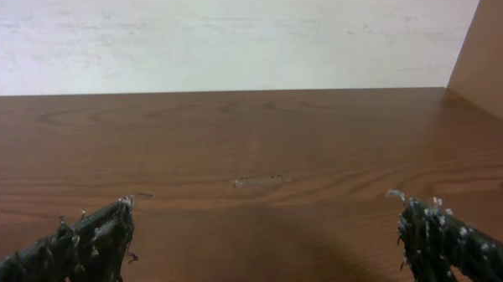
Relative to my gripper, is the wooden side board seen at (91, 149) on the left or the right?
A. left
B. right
A. left
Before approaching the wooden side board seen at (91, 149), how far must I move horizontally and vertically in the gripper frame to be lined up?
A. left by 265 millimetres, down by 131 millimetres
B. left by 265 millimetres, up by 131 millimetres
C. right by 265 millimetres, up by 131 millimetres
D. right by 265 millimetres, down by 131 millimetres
A. left by 265 millimetres, down by 131 millimetres
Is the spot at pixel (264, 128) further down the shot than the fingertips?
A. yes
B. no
B. no
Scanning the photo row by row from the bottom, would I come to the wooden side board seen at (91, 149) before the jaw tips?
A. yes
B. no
B. no
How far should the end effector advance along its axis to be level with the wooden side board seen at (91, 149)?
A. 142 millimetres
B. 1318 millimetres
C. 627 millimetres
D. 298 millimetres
D. 298 millimetres
